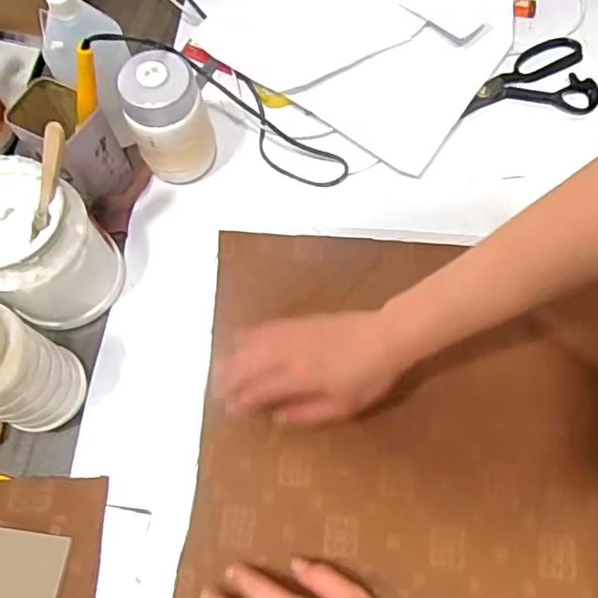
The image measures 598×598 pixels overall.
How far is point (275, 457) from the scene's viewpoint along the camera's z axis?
0.528 meters

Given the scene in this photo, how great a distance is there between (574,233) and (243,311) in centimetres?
31.3

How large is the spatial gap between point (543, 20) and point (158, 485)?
0.678 meters

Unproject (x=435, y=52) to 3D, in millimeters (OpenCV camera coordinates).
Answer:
(159, -287, 684)

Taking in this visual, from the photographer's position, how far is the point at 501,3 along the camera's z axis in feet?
2.269

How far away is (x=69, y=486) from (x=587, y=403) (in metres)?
0.476

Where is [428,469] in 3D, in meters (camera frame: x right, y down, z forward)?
(0.117, 0.154, 0.524)

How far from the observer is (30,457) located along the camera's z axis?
54.0 centimetres

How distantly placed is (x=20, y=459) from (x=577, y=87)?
0.695 meters

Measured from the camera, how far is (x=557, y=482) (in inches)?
20.22

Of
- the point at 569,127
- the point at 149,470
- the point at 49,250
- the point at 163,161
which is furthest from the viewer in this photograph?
the point at 569,127

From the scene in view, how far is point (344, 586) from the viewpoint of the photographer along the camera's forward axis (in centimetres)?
43.6

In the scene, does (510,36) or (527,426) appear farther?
(510,36)

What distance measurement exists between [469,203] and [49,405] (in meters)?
0.454

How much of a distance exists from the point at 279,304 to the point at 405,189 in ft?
0.605

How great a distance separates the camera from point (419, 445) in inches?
20.90

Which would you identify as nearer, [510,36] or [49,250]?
[49,250]

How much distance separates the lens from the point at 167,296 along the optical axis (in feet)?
1.943

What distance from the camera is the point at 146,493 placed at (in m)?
0.520

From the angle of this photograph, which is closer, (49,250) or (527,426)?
(49,250)

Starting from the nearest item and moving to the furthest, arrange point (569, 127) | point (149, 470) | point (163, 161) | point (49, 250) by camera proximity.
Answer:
point (49, 250)
point (149, 470)
point (163, 161)
point (569, 127)

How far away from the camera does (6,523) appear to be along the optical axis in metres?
0.497

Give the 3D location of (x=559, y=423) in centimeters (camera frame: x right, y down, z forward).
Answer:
(23.7, 11.4, 52.9)
